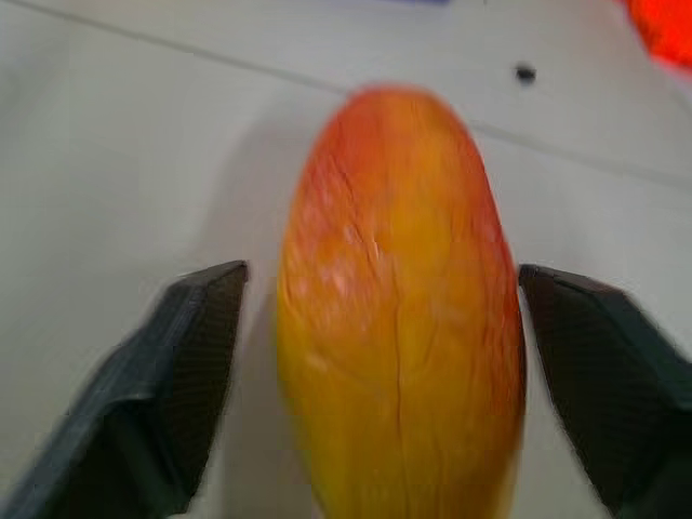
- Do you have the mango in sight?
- yes
